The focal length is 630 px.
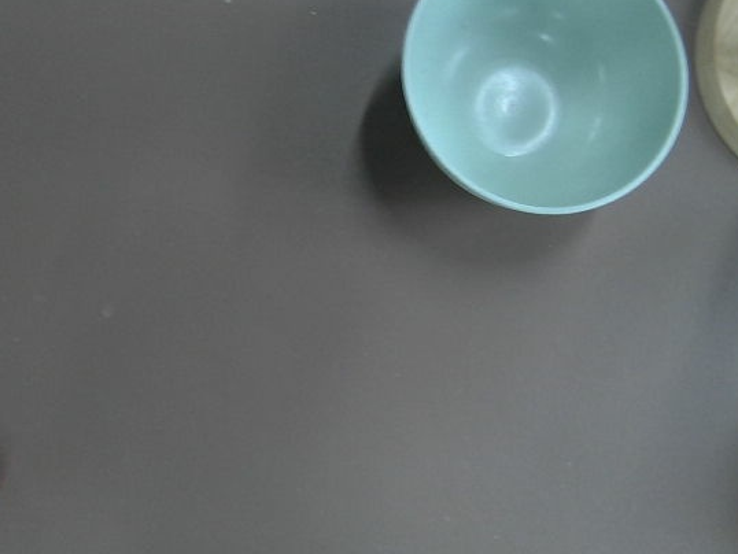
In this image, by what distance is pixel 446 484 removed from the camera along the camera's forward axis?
0.334 meters

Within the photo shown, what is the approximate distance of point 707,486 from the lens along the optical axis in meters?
0.343

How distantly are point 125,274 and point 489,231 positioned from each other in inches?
7.59

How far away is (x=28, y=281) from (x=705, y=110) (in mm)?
377

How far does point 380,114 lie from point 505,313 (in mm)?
126

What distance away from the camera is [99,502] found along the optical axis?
322 mm

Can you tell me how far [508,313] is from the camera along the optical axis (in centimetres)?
34.0

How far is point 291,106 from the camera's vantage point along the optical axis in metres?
0.337

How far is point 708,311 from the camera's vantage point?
1.140 ft

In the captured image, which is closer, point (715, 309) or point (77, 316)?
point (77, 316)

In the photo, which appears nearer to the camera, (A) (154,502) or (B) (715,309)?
(A) (154,502)

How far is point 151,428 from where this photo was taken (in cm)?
32.5

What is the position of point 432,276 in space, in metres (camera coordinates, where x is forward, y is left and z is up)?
(0.338, -0.034, 0.000)

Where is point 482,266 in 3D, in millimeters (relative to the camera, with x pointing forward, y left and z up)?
(340, -61, 6)

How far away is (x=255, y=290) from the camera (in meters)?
0.332

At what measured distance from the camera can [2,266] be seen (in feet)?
1.062

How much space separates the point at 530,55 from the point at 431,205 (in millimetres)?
96

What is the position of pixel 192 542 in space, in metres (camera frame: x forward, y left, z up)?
(0.324, 0.089, -0.134)

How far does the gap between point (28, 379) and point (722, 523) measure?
370 millimetres

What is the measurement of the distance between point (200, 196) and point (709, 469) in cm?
30.7
